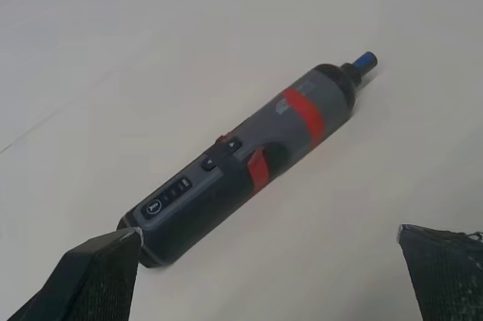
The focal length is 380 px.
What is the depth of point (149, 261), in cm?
20.1
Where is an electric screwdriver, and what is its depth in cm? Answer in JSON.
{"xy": [277, 136], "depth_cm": 20.6}
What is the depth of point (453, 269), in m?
0.08
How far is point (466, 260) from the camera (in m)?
0.07
